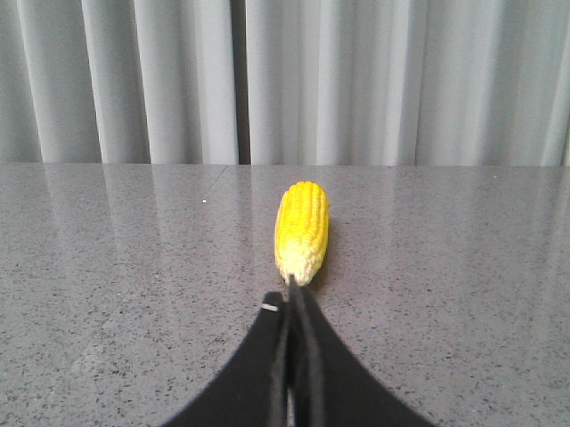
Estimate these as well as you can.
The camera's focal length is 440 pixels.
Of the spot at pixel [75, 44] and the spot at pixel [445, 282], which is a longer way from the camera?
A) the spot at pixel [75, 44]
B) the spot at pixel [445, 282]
A)
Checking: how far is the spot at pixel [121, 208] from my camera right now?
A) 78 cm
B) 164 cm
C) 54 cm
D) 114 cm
C)
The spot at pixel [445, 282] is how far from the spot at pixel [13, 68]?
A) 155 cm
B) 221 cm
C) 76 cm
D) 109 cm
C)
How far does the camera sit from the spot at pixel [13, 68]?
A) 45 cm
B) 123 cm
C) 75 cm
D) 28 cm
C)
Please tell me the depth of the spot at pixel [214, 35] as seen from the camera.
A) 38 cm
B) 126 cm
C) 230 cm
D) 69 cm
D)
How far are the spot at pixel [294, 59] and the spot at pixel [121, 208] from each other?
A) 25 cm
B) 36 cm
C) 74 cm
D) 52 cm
B)
